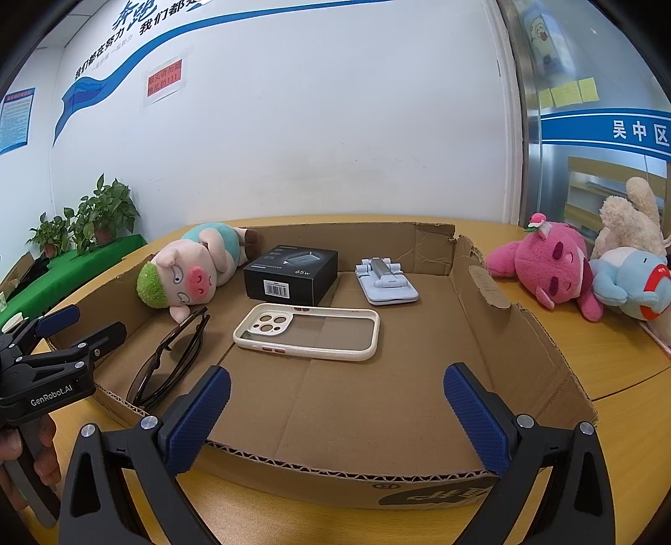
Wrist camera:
What's the length of the vector from the surface at (440,160) to the surface at (350,434)?
A. 0.88 m B. 1.92 m
A. 0.88 m
So how far is the surface at (118,306) from the surface at (475,425)?
A. 0.19 m B. 0.39 m
B. 0.39 m
I'd like the distance from the camera to the surface at (501,178).
A. 0.75 m B. 1.64 m
A. 0.75 m
Depth ordering question: the surface at (440,160) in front of the surface at (440,360) relative to the camera?
A. No B. Yes
A. No
